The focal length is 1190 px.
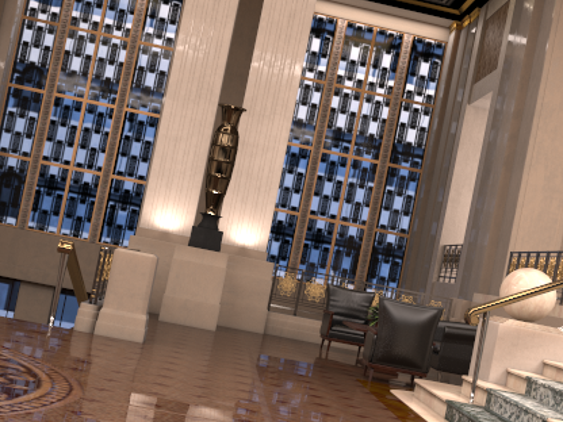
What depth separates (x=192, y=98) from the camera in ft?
53.9

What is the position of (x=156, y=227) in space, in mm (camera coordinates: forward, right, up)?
(16319, -1675, -235)

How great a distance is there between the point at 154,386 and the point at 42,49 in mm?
16834

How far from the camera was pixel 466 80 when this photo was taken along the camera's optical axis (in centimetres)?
2196

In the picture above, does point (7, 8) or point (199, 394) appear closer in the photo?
point (199, 394)

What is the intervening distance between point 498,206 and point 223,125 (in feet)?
13.6

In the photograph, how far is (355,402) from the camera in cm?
921

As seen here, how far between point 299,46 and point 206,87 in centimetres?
140

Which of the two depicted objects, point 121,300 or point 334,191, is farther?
point 334,191

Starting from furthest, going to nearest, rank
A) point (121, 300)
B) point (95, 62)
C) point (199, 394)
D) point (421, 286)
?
1. point (95, 62)
2. point (421, 286)
3. point (121, 300)
4. point (199, 394)

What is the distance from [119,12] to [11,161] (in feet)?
11.7

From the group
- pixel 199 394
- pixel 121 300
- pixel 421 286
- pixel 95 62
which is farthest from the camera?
pixel 95 62

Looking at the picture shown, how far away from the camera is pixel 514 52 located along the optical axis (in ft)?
56.7

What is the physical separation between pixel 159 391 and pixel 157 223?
882 cm

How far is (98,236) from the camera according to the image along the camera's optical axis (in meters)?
23.6

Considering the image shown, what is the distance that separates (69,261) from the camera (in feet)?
37.9

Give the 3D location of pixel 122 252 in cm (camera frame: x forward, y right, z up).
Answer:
(1102, -144, -38)

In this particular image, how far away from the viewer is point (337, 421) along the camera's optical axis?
25.5ft

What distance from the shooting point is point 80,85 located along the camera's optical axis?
2369 centimetres

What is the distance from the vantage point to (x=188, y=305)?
48.2 feet

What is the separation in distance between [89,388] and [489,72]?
1436cm

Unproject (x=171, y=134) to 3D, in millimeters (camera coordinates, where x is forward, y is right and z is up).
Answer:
(16385, -1478, 1029)
